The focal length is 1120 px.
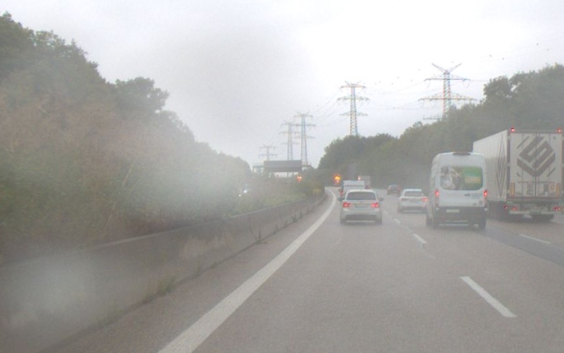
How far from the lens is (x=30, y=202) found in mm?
10095

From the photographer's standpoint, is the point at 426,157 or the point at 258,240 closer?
the point at 258,240

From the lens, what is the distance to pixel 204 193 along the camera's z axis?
2005 centimetres

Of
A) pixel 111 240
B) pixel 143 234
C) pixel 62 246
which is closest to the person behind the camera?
pixel 62 246

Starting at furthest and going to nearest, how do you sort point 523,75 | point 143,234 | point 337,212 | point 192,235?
point 523,75, point 337,212, point 192,235, point 143,234

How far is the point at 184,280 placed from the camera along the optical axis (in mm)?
17828

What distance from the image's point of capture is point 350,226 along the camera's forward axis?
44.6 meters

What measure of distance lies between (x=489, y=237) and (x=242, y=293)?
109 feet

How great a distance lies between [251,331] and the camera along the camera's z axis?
12.1 meters

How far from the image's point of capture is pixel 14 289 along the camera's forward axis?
9.91 metres

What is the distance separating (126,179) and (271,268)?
4325 mm

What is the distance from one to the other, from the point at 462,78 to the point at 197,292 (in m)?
33.9

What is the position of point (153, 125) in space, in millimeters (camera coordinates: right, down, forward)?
(-2600, -995, 23196)

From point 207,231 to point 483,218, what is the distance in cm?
1976

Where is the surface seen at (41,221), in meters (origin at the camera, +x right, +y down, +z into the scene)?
(-2.19, 0.40, 10.51)

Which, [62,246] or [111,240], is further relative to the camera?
[111,240]

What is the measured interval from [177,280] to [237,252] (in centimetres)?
882

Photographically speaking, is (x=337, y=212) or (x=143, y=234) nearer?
(x=143, y=234)

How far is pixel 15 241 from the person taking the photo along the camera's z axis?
33.2ft

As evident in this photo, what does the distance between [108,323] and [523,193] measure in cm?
3788

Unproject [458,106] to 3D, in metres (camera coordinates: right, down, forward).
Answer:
(7.71, -2.94, 48.61)

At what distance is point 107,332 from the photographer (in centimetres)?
1207

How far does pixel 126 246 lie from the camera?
14.4m
